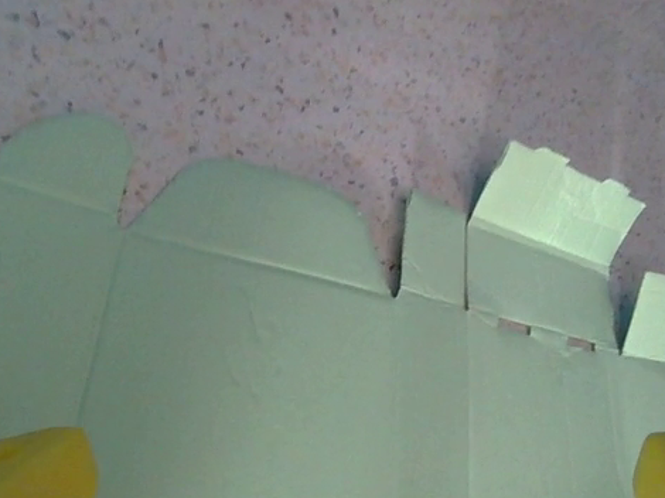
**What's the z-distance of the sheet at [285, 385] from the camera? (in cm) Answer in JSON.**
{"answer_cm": 18.4}

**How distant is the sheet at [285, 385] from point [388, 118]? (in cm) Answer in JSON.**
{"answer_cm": 12.9}

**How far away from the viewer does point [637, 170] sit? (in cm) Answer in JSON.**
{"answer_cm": 34.3}

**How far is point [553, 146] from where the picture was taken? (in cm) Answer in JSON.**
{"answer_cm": 30.5}

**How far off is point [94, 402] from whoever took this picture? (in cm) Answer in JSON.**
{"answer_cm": 15.5}

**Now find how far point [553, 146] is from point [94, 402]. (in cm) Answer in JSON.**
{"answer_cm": 26.3}

